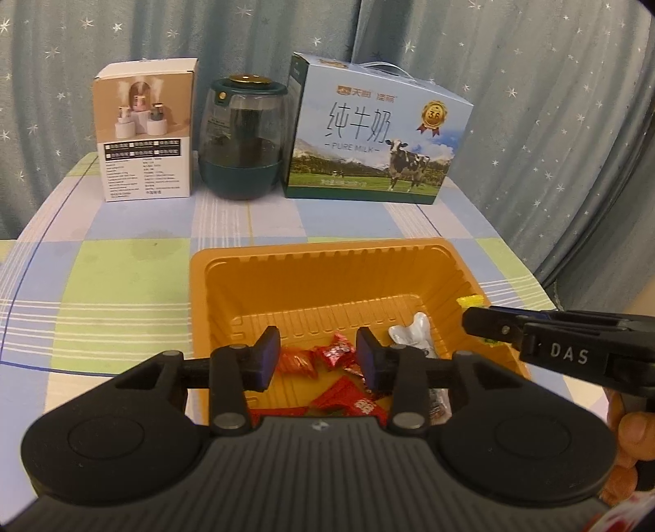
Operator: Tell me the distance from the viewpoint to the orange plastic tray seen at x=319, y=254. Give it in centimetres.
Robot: around 27.2 cm
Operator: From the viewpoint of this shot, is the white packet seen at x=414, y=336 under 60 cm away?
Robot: yes
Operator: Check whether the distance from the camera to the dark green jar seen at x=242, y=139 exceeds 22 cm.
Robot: yes
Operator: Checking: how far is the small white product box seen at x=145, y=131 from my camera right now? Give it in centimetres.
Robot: around 31.7 cm
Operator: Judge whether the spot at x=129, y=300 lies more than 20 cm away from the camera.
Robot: yes
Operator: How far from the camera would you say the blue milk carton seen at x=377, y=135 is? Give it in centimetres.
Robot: around 40.9 cm
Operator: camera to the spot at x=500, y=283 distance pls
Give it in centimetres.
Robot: around 40.7 cm
